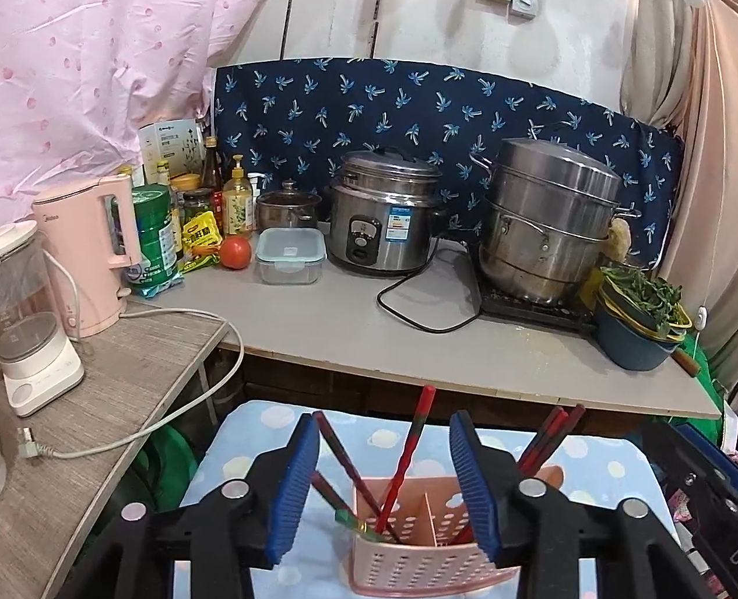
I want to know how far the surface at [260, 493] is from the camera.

7.5 centimeters

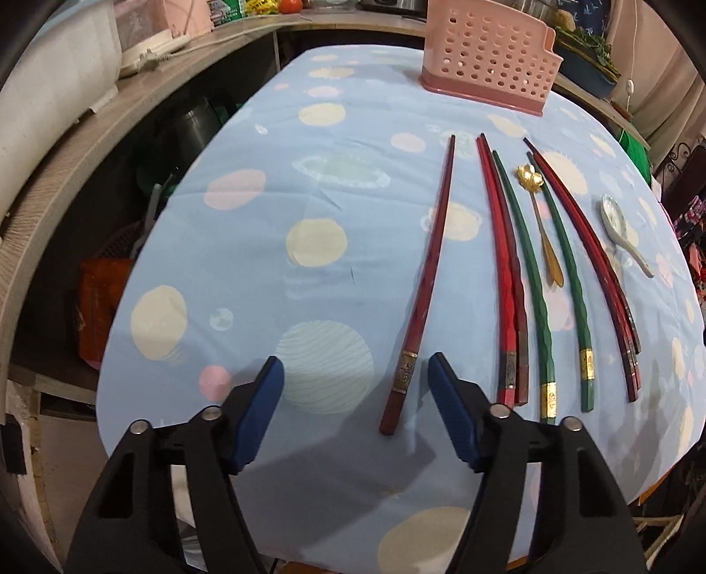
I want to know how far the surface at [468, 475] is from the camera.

9.9 centimeters

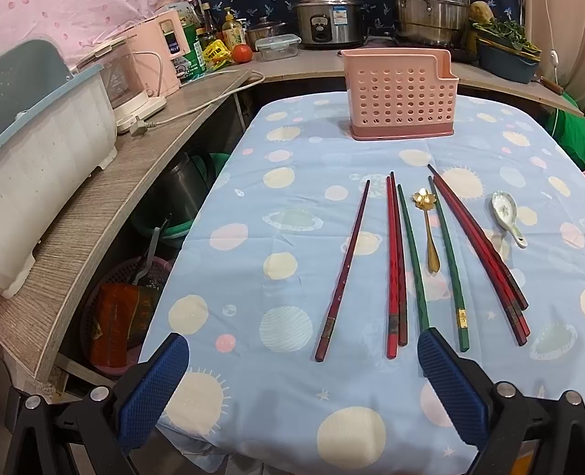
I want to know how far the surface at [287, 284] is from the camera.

27.5 centimeters

